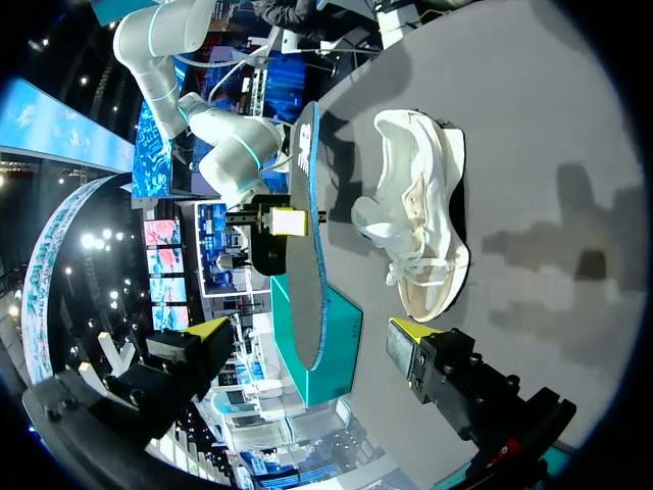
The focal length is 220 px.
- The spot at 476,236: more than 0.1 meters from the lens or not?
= yes
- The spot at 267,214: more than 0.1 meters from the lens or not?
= yes
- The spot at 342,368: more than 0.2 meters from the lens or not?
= yes
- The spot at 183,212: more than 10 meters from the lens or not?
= no
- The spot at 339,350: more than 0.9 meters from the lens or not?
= no
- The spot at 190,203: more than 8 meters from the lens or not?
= no
